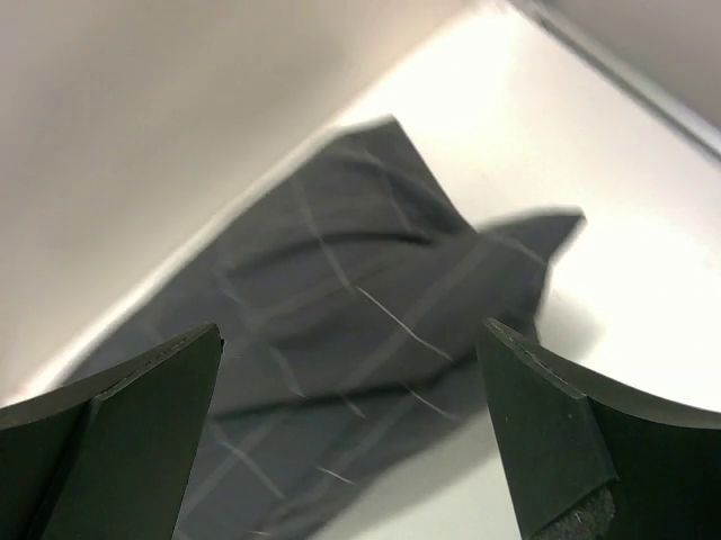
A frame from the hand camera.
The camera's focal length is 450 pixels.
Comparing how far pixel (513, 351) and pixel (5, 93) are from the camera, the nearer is pixel (513, 351).
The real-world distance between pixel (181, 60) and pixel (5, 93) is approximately 18.3 cm.
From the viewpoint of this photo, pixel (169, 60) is 50.1 cm away.
